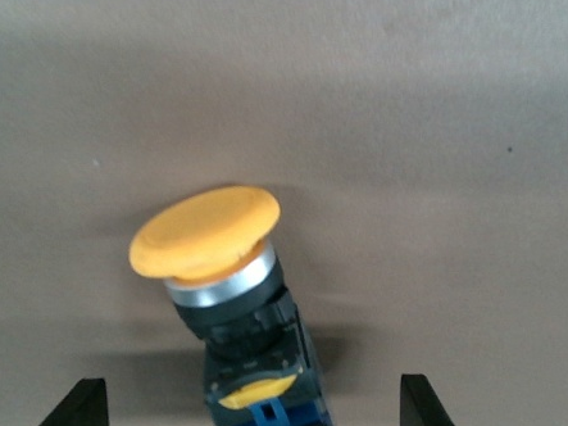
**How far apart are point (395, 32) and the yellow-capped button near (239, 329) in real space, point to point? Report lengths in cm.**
roughly 8.8 cm

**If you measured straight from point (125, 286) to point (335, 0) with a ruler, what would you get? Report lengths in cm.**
roughly 10.0 cm

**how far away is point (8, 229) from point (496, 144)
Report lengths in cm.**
roughly 14.2 cm

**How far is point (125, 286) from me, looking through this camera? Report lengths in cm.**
roughly 14.8 cm

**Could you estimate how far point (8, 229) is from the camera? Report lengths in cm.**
roughly 13.8 cm

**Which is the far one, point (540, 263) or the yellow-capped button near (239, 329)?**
point (540, 263)

